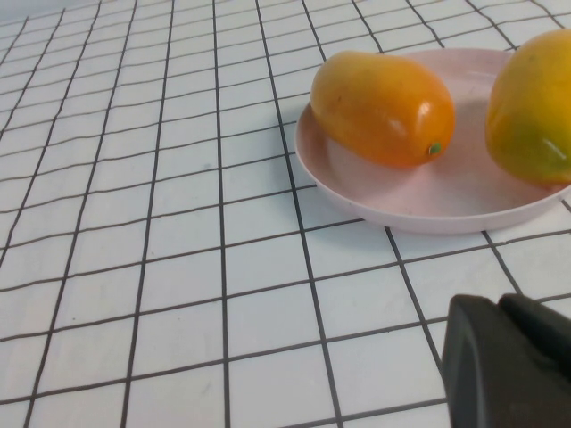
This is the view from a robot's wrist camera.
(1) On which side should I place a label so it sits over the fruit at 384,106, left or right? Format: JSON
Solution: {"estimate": "right"}
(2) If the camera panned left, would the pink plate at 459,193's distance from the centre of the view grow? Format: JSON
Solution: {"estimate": "yes"}
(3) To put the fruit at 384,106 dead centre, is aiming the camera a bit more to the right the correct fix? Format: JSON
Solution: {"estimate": "yes"}
